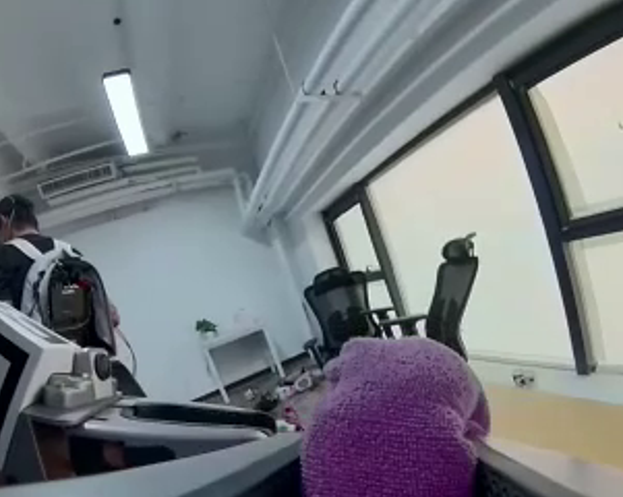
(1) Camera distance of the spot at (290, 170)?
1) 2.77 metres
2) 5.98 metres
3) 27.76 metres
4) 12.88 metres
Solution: 1) 2.77 metres
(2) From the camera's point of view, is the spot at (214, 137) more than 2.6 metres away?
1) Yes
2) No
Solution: 1) Yes
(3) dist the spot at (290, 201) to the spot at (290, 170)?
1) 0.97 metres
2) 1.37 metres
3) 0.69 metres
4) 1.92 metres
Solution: 1) 0.97 metres
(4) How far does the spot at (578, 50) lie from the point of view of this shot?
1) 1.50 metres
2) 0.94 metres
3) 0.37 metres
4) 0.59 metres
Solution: 2) 0.94 metres
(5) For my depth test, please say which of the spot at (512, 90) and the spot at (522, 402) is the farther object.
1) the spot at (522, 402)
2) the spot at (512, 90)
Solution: 2) the spot at (512, 90)
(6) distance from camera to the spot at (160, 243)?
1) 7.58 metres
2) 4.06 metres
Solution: 2) 4.06 metres
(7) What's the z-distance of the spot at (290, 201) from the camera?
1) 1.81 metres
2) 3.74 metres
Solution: 2) 3.74 metres
